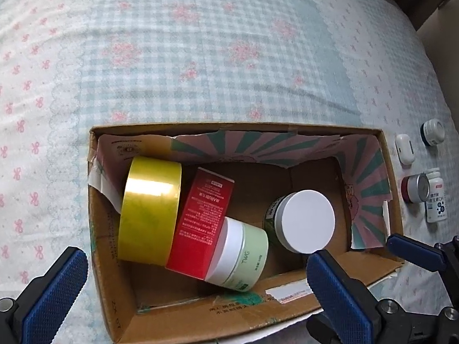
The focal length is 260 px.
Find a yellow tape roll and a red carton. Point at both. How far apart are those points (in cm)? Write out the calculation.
Yellow tape roll: pixel (149, 208), depth ≈ 18.9 cm
Red carton: pixel (196, 233), depth ≈ 24.1 cm
Difference across the image ≈ 4.6 cm
Depth difference = 24.1 - 18.9 = 5.2 cm
Distance = √(difference across the image² + depth difference²) = √(4.6² + 5.2²) = 6.9 cm
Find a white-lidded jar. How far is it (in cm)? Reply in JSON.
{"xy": [300, 220], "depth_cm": 25.3}
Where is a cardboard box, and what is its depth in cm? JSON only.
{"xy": [152, 306], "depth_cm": 24.9}
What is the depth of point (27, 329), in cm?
5.8
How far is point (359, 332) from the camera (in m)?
0.060
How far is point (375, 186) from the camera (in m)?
0.265
